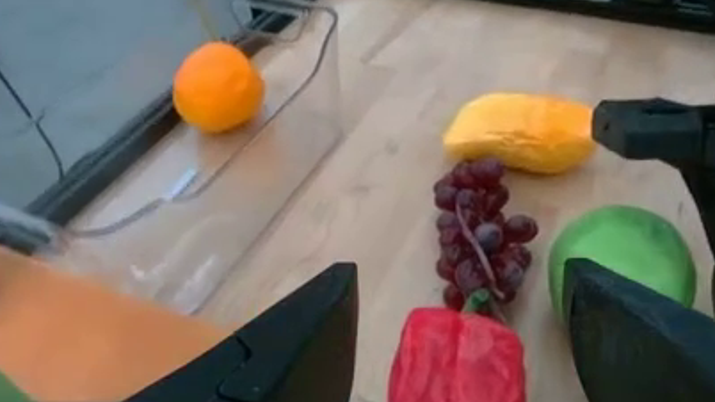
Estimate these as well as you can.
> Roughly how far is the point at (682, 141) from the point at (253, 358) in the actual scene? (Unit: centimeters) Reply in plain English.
About 23 cm apart.
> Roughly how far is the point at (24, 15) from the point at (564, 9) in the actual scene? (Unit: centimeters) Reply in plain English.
About 274 cm apart.
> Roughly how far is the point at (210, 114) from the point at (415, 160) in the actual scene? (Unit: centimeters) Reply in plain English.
About 17 cm apart.
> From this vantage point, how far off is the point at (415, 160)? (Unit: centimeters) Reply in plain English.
About 46 cm.
